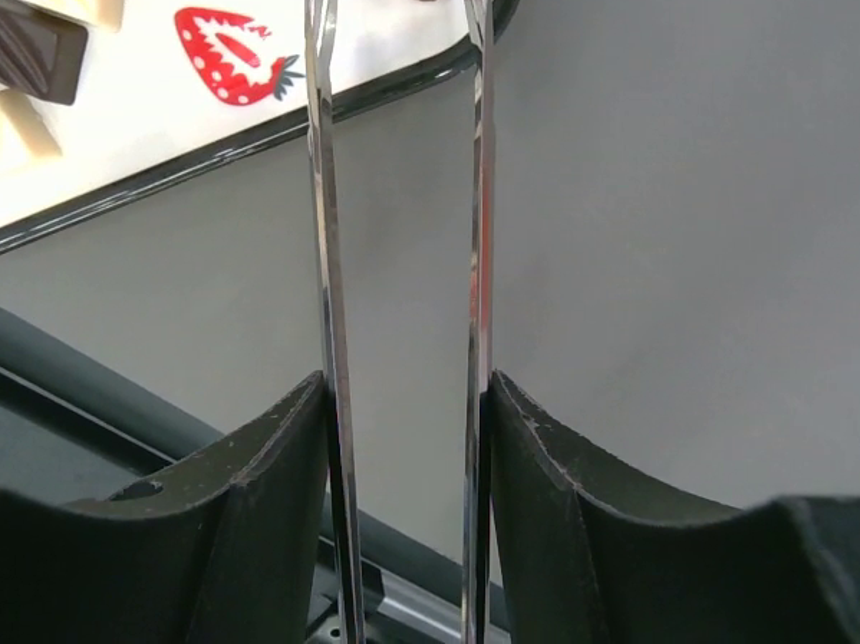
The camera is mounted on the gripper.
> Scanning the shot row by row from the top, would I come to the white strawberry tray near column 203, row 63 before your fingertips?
Yes.
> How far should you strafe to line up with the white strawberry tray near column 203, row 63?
7.2cm to the left.
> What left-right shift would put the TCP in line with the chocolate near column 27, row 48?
12.2cm to the left.
